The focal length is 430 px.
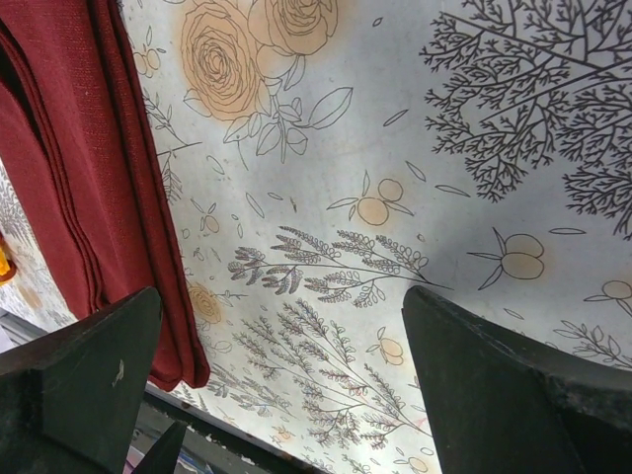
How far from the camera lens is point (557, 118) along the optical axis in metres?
0.104

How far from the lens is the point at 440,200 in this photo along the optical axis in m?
0.131

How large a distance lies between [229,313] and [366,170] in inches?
5.14

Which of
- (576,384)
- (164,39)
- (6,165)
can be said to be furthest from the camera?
(6,165)

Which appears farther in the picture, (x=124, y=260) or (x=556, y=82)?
(x=124, y=260)

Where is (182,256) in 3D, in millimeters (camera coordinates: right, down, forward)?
(-75, 11, 235)

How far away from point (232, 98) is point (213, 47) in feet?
0.060

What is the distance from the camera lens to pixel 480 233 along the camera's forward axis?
12.8cm

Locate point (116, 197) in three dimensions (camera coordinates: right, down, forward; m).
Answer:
(-0.098, -0.019, 0.202)

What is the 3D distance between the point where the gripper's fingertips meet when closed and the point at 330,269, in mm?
30

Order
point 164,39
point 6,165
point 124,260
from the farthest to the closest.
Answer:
1. point 6,165
2. point 124,260
3. point 164,39

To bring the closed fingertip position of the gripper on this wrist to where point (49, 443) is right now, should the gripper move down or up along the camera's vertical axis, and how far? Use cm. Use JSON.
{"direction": "down", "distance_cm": 1.9}

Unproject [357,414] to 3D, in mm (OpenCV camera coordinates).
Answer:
(20, 86, 209)

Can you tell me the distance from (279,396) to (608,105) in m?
0.210

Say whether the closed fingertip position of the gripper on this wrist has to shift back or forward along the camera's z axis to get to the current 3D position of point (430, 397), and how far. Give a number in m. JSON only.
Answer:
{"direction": "back", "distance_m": 0.022}

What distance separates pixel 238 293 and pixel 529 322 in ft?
0.445

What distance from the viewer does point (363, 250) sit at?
0.157 metres

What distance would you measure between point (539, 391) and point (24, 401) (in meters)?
0.086

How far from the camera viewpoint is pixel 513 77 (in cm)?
10.5

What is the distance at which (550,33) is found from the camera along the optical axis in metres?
0.097

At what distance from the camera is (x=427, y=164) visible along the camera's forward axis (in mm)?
128

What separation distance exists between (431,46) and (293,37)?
0.043 meters

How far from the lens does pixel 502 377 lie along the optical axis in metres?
0.085

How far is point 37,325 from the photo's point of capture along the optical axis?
0.552 m

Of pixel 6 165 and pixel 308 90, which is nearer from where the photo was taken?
pixel 308 90

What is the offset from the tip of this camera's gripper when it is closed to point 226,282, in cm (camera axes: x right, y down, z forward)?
(-3.5, 0.4, 7.2)

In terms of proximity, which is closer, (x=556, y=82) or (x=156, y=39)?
(x=556, y=82)
